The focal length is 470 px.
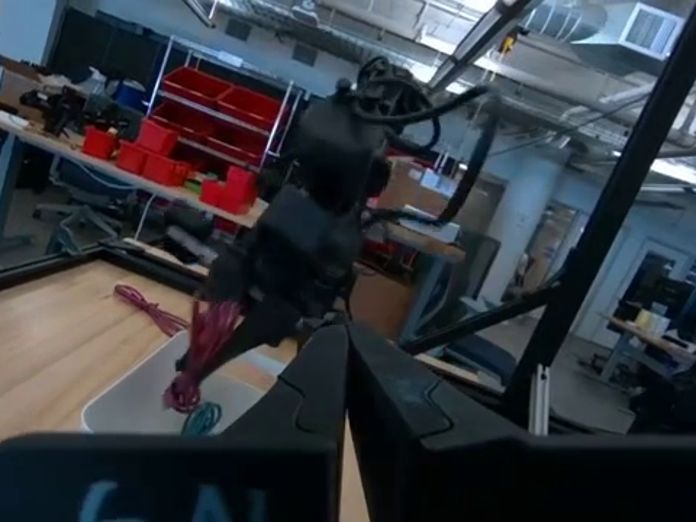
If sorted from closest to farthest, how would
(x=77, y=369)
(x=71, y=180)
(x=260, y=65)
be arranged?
(x=77, y=369), (x=71, y=180), (x=260, y=65)

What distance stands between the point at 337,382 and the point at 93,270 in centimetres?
78.2

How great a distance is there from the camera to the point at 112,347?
53.7cm

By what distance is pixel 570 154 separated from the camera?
5018mm

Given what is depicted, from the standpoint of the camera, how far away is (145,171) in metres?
2.26

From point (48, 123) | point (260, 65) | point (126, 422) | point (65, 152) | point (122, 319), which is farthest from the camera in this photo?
point (260, 65)

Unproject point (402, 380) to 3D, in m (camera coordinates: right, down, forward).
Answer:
(0.009, 0.019, 0.076)

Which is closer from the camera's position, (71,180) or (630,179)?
(630,179)

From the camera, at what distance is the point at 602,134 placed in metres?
4.84

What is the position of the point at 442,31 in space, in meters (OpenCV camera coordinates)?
(0.828, -2.029, 4.229)

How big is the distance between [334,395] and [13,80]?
3.42 m

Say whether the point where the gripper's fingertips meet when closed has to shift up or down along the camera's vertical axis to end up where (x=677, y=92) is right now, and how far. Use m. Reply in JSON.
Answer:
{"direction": "up", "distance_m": 0.268}

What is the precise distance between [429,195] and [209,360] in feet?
8.86

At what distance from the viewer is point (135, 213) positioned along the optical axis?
324.5cm

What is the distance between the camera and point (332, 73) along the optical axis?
4.84 metres

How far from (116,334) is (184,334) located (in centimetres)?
19.9

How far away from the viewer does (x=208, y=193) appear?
2258mm

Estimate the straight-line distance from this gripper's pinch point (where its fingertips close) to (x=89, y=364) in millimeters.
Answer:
471

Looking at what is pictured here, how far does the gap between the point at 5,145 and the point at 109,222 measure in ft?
2.78

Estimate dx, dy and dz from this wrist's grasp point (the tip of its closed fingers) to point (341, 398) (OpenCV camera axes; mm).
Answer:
(-1, 1, -39)

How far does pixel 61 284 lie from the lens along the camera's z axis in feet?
2.08

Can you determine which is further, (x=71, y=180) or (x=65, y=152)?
(x=71, y=180)

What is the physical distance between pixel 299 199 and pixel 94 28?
5.18 m

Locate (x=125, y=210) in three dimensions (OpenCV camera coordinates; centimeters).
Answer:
(-160.5, -36.2, 325.0)

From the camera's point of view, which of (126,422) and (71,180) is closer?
(126,422)

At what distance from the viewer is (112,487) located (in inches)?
1.28

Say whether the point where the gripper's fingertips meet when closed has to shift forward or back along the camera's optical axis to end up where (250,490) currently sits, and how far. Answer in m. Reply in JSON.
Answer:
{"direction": "back", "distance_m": 0.076}
